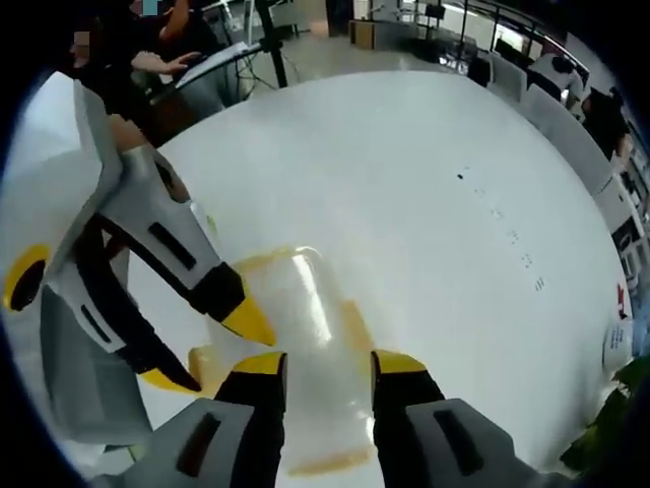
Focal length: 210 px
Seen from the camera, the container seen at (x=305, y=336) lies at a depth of 0.20 metres.
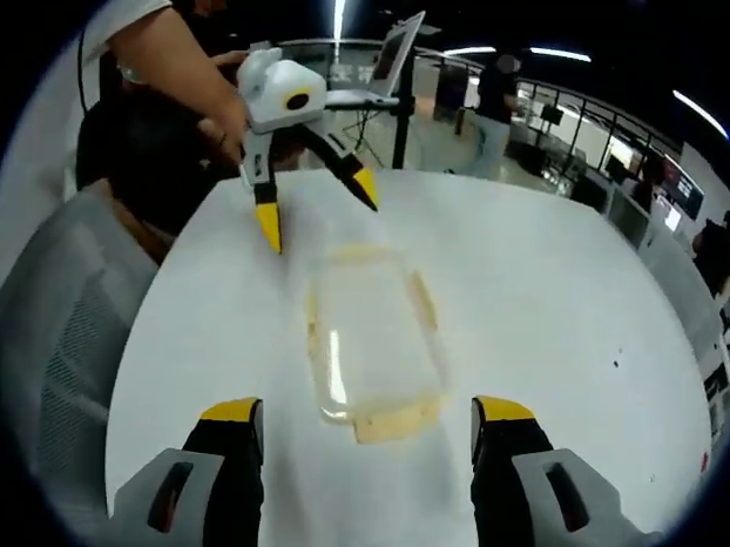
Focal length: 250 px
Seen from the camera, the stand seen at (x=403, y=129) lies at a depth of 0.65 metres.
